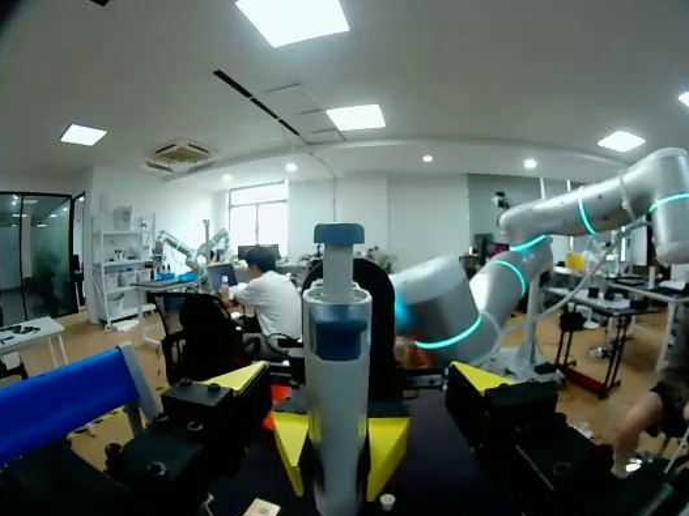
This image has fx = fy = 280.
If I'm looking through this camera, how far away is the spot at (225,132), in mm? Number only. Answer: 3110
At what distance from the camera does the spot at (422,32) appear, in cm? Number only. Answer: 141.2
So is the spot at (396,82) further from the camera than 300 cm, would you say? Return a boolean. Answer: false
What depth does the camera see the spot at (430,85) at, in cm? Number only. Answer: 216.2
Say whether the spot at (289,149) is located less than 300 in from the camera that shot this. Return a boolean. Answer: true
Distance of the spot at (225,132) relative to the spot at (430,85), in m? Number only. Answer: 2.532
